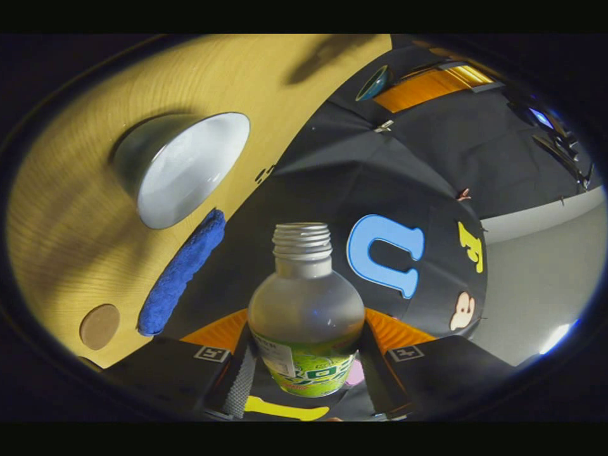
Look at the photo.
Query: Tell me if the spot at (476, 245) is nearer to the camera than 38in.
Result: Yes
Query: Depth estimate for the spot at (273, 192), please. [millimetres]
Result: Around 636mm.
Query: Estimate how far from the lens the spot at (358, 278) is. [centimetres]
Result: Maybe 58.2cm.
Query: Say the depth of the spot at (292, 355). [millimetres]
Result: The spot at (292, 355) sits about 85mm away.
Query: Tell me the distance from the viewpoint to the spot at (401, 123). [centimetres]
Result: It's roughly 55.0cm from the lens.
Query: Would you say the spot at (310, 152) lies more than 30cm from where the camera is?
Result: Yes
